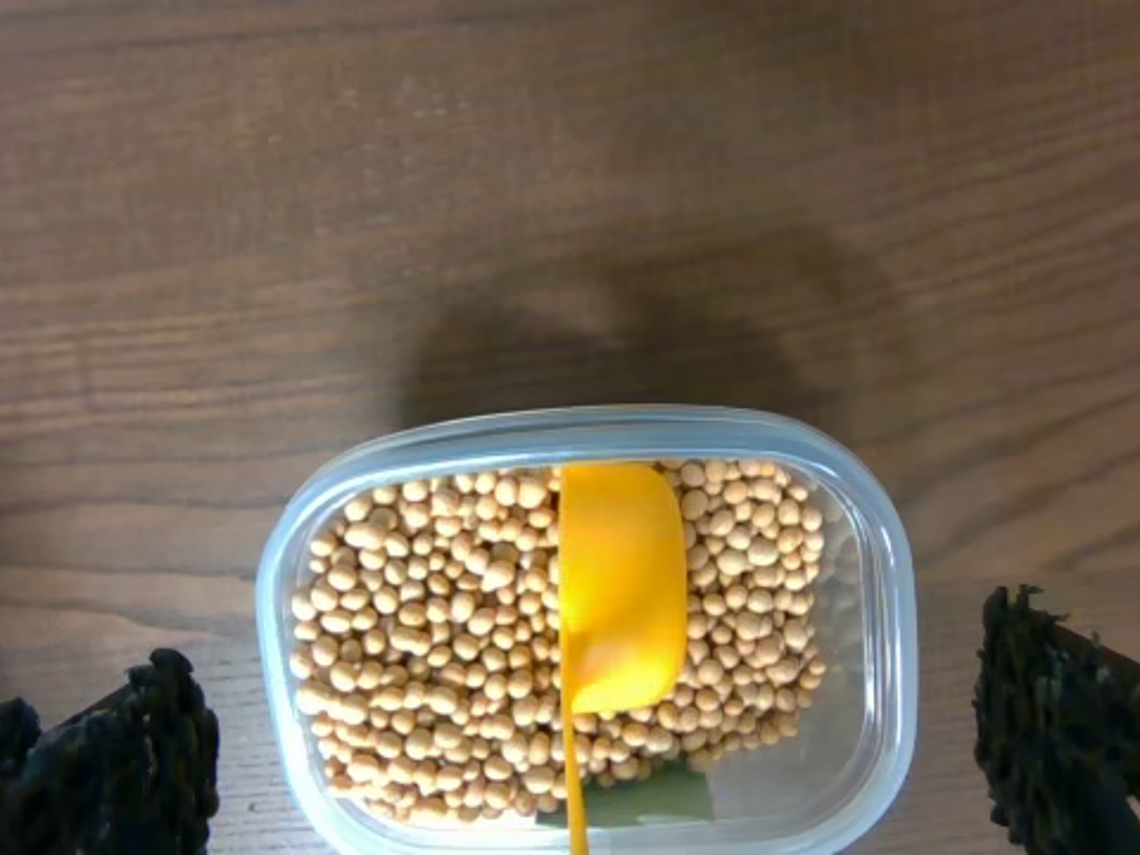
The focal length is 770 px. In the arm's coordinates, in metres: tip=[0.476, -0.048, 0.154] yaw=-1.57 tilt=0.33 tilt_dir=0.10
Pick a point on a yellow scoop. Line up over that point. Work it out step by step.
Yellow scoop: pixel (618, 583)
Spot straight below the gripper: (581, 521)
Error right in the image: about 0.009 m
Error up in the image: about -0.016 m
Image right, in the arm's axes = (cos(yaw), sin(yaw)) = (cos(-1.57), sin(-1.57)) = (0.001, -1.000)
Image up, in the arm's axes = (-sin(yaw), cos(yaw)) = (1.000, 0.001)
Move = error right * image right + error up * image up = 0.009 * (0.001, -1.000) + (-0.016) * (1.000, 0.001) = (-0.016, -0.009) m
Target = tip + move = (0.476, -0.048) + (-0.016, -0.009) = (0.460, -0.057) m
Distance to move = sqrt((-0.016)^2 + (-0.009)^2) = 0.018 m
Lined up before the move (within 0.02 m)? 0.018 < 0.02, so yes
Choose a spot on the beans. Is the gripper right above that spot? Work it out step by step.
Beans: pixel (431, 642)
Spot straight below the gripper: (581, 521)
Error right in the image: about -0.039 m
Error up in the image: about -0.033 m
Image right, in the arm's axes = (cos(yaw), sin(yaw)) = (cos(-1.57), sin(-1.57)) = (0.001, -1.000)
Image up, in the arm's axes = (-sin(yaw), cos(yaw)) = (1.000, 0.001)
Move = error right * image right + error up * image up = -0.039 * (0.001, -1.000) + (-0.033) * (1.000, 0.001) = (-0.033, 0.039) m
Target = tip + move = (0.476, -0.048) + (-0.033, 0.039) = (0.443, -0.009) m
Distance to move = sqrt((-0.033)^2 + 0.039^2) = 0.051 m
Lined up (within 0.02 m)? 0.051 >= 0.02, so no
